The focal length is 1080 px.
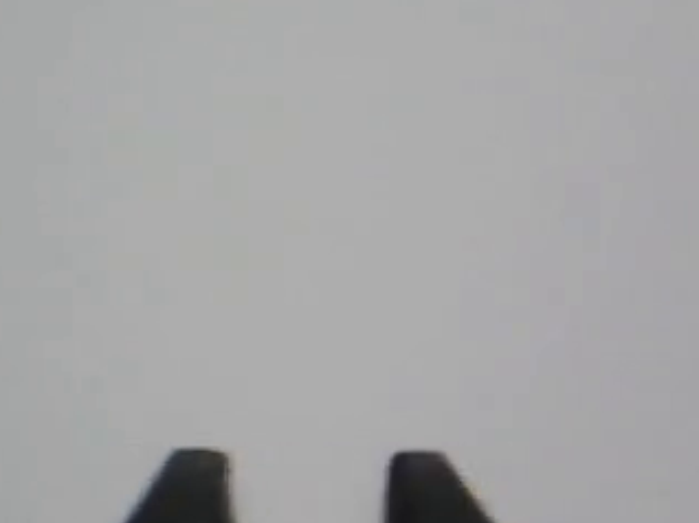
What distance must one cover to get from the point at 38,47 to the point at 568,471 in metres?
0.341

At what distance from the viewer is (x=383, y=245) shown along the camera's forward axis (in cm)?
54.1

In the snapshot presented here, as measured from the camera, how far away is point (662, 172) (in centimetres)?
52.4

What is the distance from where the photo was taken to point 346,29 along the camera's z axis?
533mm

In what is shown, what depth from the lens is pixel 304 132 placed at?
539 mm

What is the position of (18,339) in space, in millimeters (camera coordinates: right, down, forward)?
(-174, 41, 565)

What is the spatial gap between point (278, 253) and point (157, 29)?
5.09 inches

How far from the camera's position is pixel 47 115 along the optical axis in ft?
1.808

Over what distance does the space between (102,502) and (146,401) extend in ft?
0.194

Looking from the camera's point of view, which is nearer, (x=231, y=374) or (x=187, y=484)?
(x=187, y=484)

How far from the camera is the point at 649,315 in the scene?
1.744ft

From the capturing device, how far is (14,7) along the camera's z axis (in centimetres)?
54.7

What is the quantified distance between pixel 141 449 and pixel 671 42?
331mm

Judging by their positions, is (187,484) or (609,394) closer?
(187,484)

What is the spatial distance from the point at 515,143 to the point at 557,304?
0.081 meters

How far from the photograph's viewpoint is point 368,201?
1.771ft

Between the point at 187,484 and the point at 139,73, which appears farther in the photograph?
the point at 139,73

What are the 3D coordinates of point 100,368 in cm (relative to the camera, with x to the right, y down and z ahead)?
(-13.0, 5.6, 56.2)

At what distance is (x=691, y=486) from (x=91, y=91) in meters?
0.354

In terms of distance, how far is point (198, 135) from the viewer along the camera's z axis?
0.545 meters

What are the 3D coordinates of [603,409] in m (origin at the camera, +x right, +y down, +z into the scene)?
(0.122, 0.072, 0.539)
